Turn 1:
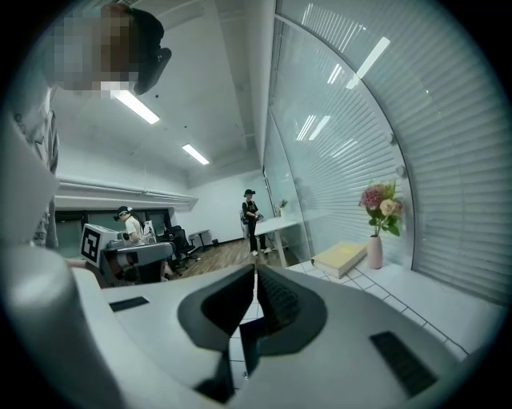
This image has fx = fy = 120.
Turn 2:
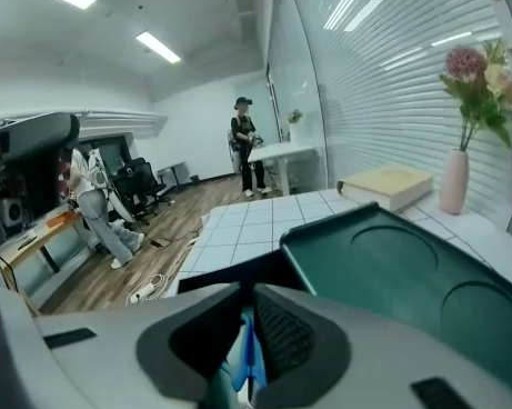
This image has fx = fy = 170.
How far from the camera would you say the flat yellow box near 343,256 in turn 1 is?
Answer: About 1.4 feet.
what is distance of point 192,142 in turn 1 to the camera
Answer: About 10.4 feet.
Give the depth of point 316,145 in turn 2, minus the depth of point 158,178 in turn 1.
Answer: -5.8 feet.
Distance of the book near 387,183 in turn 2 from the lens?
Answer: About 1.1 feet.
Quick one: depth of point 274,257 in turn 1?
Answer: About 8.3 feet.
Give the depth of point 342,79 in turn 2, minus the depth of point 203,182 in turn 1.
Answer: -13.1 feet.
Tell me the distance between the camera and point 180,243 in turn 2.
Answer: About 6.3 feet.
